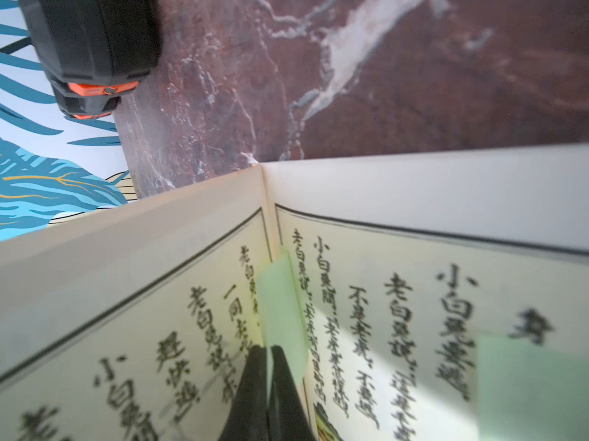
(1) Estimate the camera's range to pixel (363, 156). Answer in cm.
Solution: 8.6 centimeters
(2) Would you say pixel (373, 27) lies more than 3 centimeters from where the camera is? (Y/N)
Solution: Y
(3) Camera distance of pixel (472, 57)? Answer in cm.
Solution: 6.0 centimeters
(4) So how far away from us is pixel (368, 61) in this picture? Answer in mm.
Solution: 76 millimeters
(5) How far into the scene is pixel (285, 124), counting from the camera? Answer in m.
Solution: 0.109 meters
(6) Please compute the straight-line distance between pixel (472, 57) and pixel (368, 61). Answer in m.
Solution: 0.026 meters
